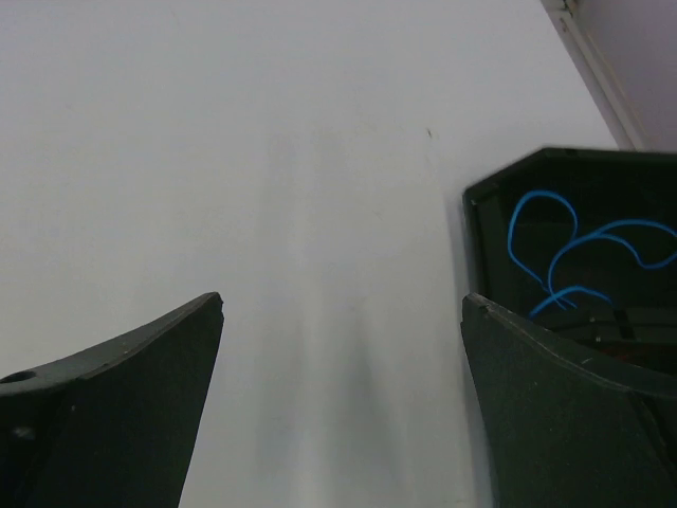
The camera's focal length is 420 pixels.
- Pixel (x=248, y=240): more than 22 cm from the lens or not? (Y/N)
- Y
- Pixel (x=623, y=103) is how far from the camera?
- Pixel (x=623, y=103) lies at roughly 44.8 cm from the camera.
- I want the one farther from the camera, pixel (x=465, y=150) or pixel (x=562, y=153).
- Of pixel (x=465, y=150) and pixel (x=562, y=153), the more distant from the viewpoint is pixel (x=465, y=150).
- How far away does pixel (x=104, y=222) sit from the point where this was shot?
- The camera depth at pixel (x=104, y=222) is 32.5 cm.
